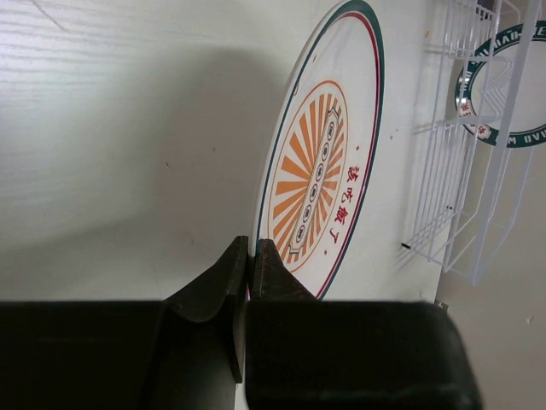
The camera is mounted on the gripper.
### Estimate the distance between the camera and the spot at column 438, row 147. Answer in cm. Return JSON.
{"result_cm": 57.7}

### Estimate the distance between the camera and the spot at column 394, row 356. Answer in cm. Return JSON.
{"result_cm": 3.0}

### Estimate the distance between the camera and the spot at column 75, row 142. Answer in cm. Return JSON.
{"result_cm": 16.8}

